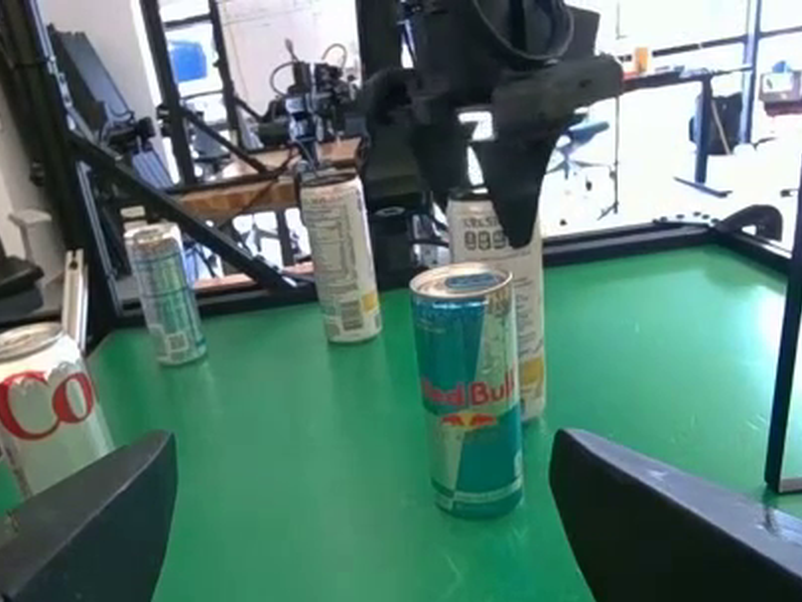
If the silver Diet Coke can located at 32,378 were nudged slightly to the left in the image, would the gap between it and the blue Red Bull can located at 465,299 in the photo shrink?
No

From the camera's view, the space between the silver Diet Coke can located at 32,378 and the blue Red Bull can located at 465,299 lies on which side of the silver Diet Coke can located at 32,378, left or right?
Right

